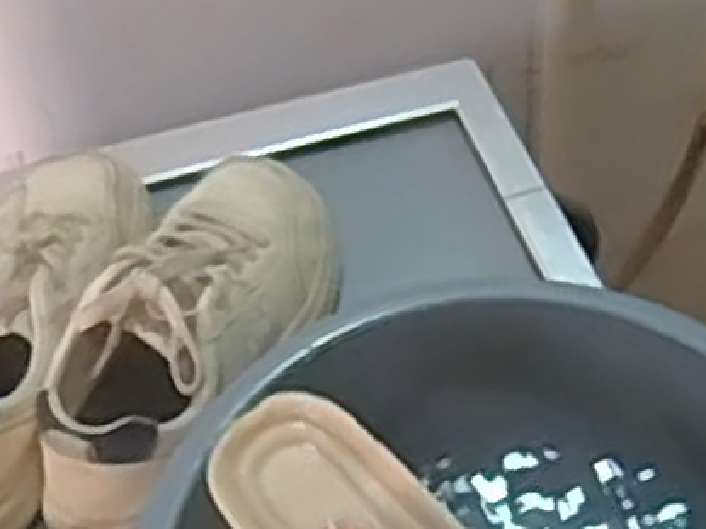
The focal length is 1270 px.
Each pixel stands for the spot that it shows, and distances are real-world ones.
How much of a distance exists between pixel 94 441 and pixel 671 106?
78.8 centimetres

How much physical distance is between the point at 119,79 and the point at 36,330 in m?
0.481

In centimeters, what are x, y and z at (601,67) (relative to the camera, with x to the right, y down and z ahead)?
(23.2, -18.5, 118.3)

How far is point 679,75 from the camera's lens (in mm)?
1183

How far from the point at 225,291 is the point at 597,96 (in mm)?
662

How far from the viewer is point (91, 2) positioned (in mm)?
1011

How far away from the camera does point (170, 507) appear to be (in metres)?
0.509

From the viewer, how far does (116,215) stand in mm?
706

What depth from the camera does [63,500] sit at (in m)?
0.613

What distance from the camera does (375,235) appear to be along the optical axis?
0.809 m

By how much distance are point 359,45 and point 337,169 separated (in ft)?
1.075

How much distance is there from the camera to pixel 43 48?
104.9 centimetres

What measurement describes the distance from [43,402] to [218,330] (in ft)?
0.296

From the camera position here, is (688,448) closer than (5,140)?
Yes

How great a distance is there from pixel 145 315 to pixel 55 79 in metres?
0.501

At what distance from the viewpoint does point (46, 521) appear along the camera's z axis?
61.9 cm

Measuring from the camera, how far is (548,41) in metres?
1.167

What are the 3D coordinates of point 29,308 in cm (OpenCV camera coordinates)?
(-15.7, 2.1, 62.3)

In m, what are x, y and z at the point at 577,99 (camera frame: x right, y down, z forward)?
(0.213, -0.156, 1.198)
